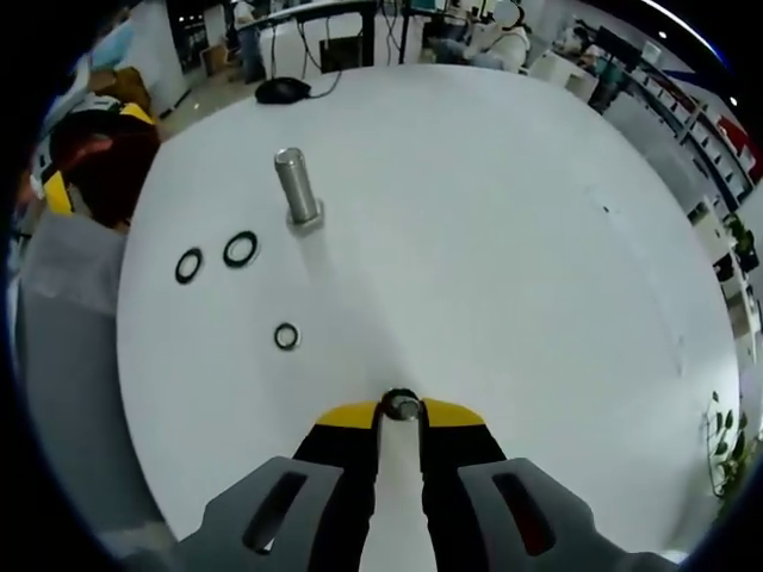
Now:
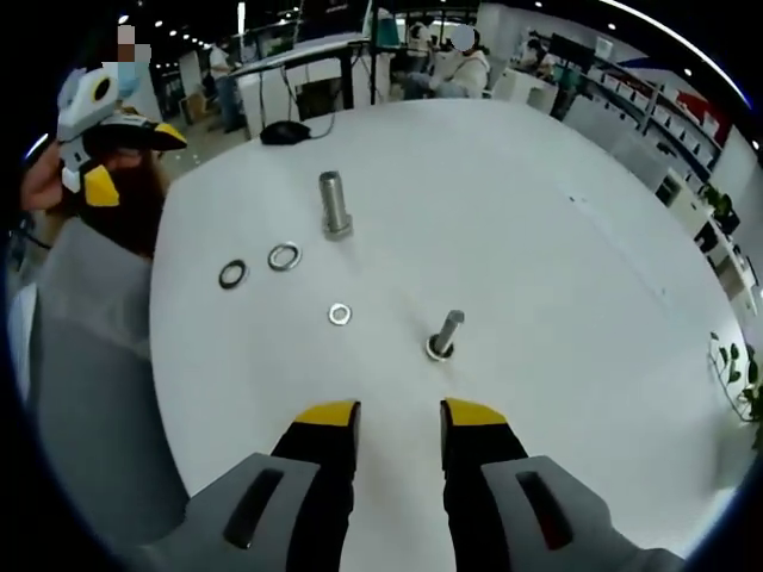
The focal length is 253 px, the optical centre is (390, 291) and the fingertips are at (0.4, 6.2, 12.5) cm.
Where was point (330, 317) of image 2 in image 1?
[277, 337]
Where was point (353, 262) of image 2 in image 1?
[316, 264]
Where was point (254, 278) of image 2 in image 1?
[208, 273]
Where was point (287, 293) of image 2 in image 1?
[239, 295]
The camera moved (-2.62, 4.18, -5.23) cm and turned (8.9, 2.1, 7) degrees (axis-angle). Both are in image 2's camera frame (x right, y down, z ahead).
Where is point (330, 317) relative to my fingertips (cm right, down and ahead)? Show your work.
In image 1: (277, 337)
Lens distortion: small
Without the rotation = (277, 337) rotated by (-8.9, -2.1, -7) degrees = (269, 395)
Disparity in y = 395 - 317 = 78 px
Pixels from centre = 395 - 291 = 104 px
Depth = (focal length · move down - pixels from centre · move ahead) / disparity = (253 · 4.18 - 104 · (-5.23)) / 78 = (1057.54 - (-543.92)) / 78 = 1601.46 / 78 = 20.5 cm
Right of the camera ≈ -5.0 cm
Down from the camera ≈ 2.2 cm
Offset = (right, down, depth) - fingertips = (-5.0, 2.2, 20.5) - (0.4, 6.2, 12.5) = (-5.4, -4.0, 8.0) cm
Would the fingertips close on that exact spot? no
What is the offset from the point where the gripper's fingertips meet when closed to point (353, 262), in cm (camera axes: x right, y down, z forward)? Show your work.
In image 1: (316, 264)
Lens distortion: small
Without the rotation = (316, 264) rotated by (-8.9, -2.1, -7) degrees = (306, 313)
Disparity in y = 313 - 262 = 51 px
Pixels from centre = 313 - 291 = 22 px
Depth = (focal length · move down - pixels from centre · move ahead) / disparity = (253 · 4.18 - 22 · (-5.23)) / 51 = (1057.54 - (-115.06)) / 51 = 1172.6 / 51 = 23.0 cm
Right of the camera = (x - centre x) · depth / focal length = (353 - 390) · 23.0 / 253 = -3.4 cm
Down from the camera = (y - centre y) · depth / focal length = (262 - 291) · 23.0 / 253 = -2.6 cm
Offset = (right, down, depth) - fingertips = (-3.4, -2.6, 23.0) - (0.4, 6.2, 12.5) = (-3.8, -8.8, 10.5) cm
Would the fingertips close on that exact spot? no
